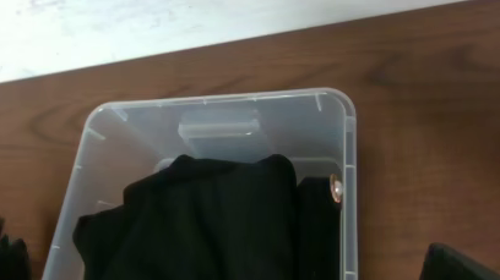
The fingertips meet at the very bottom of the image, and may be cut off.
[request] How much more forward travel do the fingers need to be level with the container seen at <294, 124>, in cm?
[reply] about 29.4cm
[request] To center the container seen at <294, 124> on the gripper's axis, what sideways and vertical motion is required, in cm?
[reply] 6.8cm to the right; 9.1cm down
